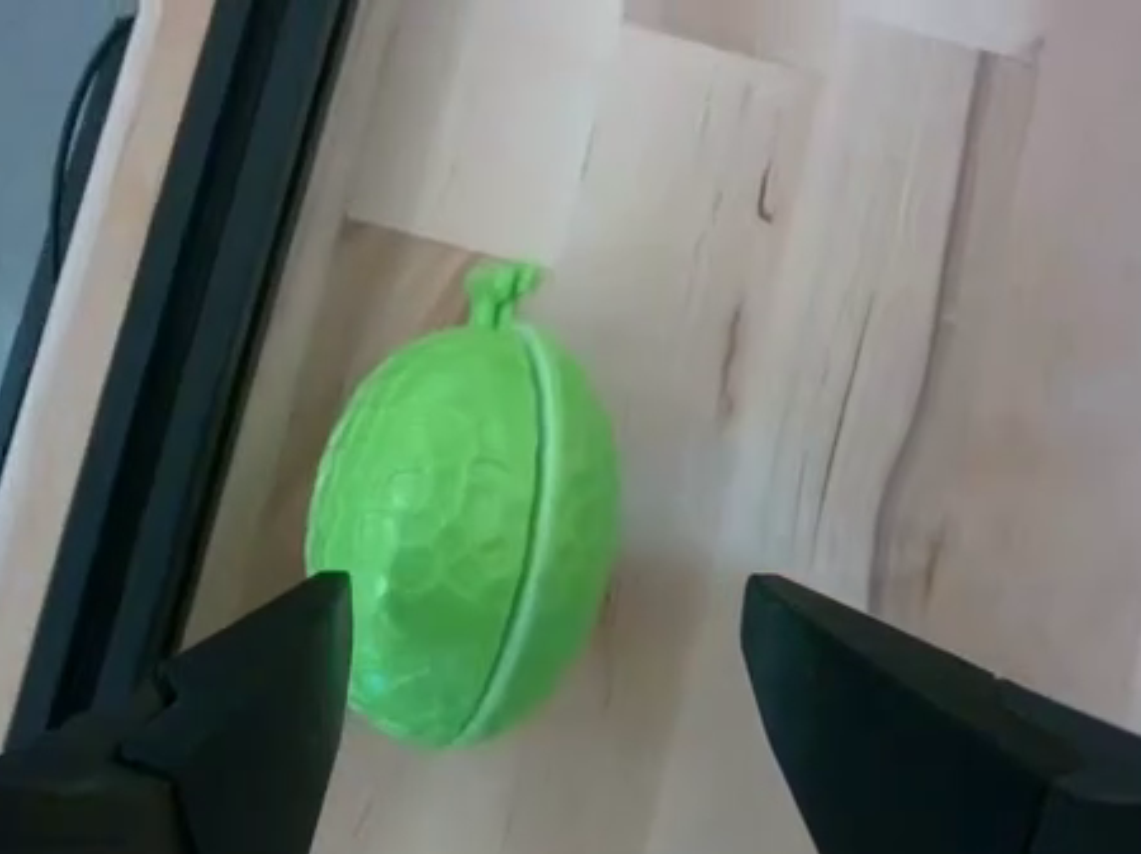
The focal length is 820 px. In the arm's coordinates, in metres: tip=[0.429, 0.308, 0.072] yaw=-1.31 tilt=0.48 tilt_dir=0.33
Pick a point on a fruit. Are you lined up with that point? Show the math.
Fruit: at (465, 571)
Going straight down, the gripper lands at: (548, 604)
Offset right in the image ≈ -0.011 m
Offset up in the image ≈ 0.005 m
Image right, in the arm's axes = (cos(yaw), sin(yaw)) = (cos(-1.31), sin(-1.31)) = (0.258, -0.966)
Image up, in the arm's axes = (-sin(yaw), cos(yaw)) = (0.966, 0.258)
Move = offset right · image right + offset up · image up = -0.011 · (0.258, -0.966) + 0.005 · (0.966, 0.258) = (0.002, 0.012) m
New position = tip + move = (0.429, 0.308) + (0.002, 0.012) = (0.431, 0.320) m
Distance to move = √(0.002² + 0.012²) = 0.012 m
Lined up (within 0.02 m)? 0.012 < 0.02, so yes
